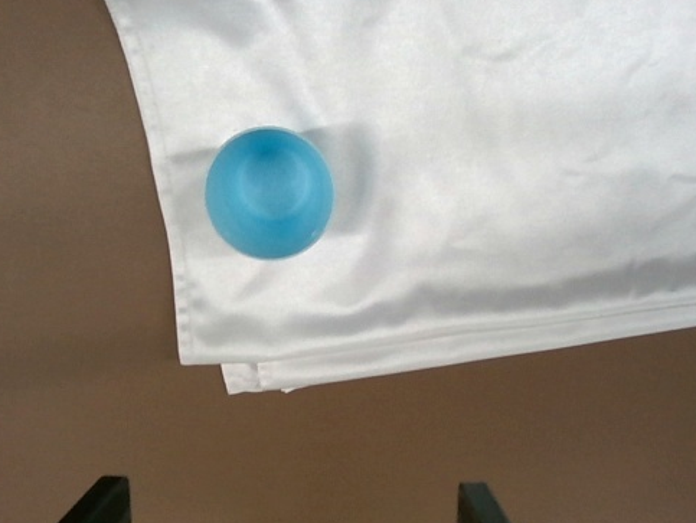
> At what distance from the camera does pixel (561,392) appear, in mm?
About 453 millimetres.
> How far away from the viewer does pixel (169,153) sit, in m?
About 0.395 metres from the camera.
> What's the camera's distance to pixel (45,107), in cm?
Estimated at 38.7 centimetres.
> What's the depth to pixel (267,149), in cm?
The depth is 31.7 centimetres.
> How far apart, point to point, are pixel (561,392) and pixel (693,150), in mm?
I'd say 204 millimetres.
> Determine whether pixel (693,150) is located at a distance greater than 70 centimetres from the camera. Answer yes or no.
no
